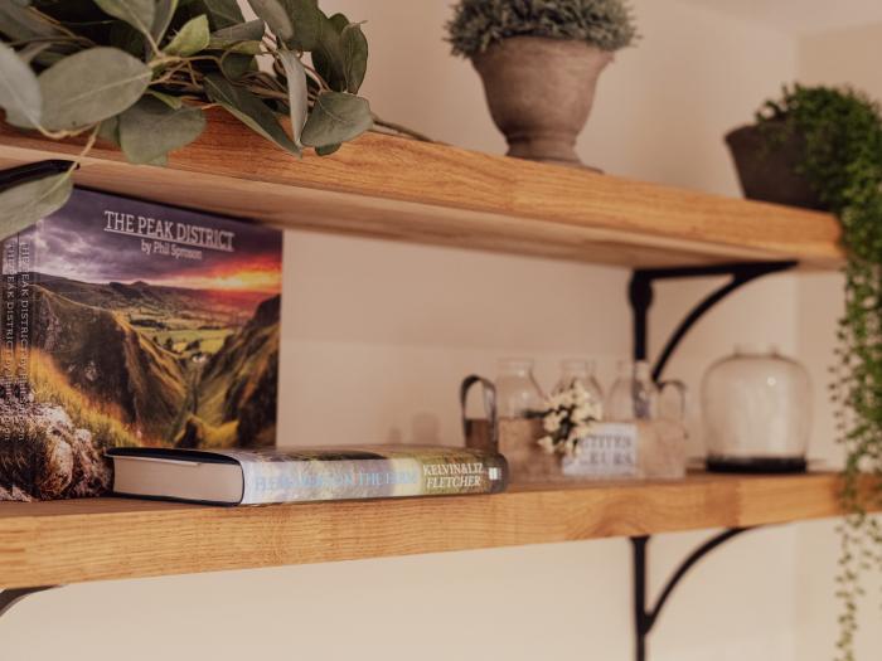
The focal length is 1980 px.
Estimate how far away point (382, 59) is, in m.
1.93
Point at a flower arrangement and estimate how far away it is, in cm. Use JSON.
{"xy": [568, 419], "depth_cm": 182.7}
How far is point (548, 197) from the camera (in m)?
1.72
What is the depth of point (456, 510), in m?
1.63
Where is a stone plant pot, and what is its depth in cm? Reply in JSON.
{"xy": [541, 93], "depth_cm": 180.2}
